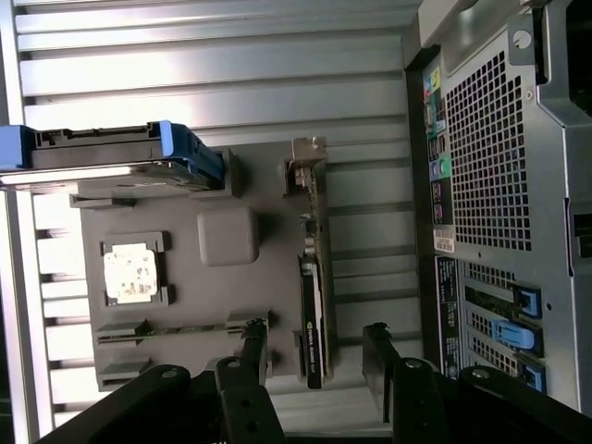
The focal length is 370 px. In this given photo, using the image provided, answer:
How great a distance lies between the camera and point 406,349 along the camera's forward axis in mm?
331

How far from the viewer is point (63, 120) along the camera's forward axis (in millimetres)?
324

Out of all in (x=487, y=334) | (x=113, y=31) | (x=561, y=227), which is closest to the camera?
(x=561, y=227)

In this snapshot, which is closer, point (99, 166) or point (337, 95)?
point (99, 166)

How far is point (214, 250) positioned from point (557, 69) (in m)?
0.190

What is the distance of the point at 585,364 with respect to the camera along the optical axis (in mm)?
164

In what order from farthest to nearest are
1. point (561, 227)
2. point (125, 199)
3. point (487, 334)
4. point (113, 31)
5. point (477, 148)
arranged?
point (113, 31) → point (125, 199) → point (487, 334) → point (477, 148) → point (561, 227)

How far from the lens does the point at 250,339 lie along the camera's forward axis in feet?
0.437

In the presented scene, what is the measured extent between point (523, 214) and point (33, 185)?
25.8 centimetres

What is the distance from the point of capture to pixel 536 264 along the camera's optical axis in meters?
0.185

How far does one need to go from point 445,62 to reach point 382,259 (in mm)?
167

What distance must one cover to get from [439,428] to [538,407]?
0.027m

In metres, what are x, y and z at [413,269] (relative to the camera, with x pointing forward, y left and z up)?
(0.329, -0.108, -0.039)

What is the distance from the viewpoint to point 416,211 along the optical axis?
31.4cm

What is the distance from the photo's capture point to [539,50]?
17.8 cm

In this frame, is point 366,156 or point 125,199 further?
point 366,156

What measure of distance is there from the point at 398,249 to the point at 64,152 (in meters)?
0.263

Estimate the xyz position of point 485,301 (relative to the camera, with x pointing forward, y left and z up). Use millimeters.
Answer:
(277, -145, -57)

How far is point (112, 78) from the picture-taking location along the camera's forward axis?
32.4 cm

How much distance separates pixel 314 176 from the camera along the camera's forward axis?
0.243 metres

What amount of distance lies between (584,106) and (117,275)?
1.384 ft

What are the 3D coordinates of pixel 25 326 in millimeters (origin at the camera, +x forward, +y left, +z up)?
(328, 245, -91)
